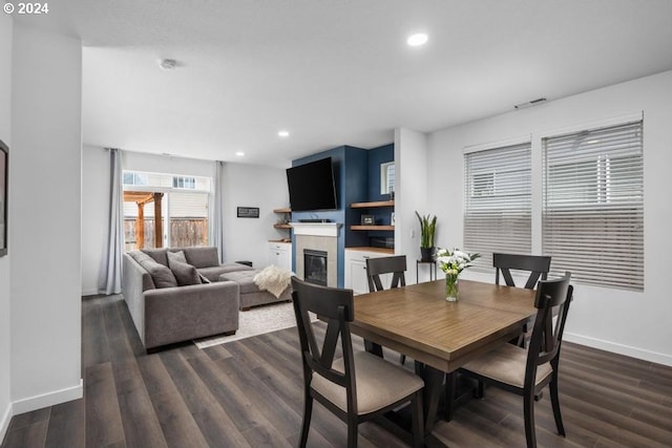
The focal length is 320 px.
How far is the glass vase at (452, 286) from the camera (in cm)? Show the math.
Endpoints: (451, 274), (451, 302)
Physical span ≈ 19.3 cm
Span in the image = 302 − 274 = 28 px
Distance from the camera = focal length × physical span / span in the image = 320 × 19.3 / 28 = 220.6 cm
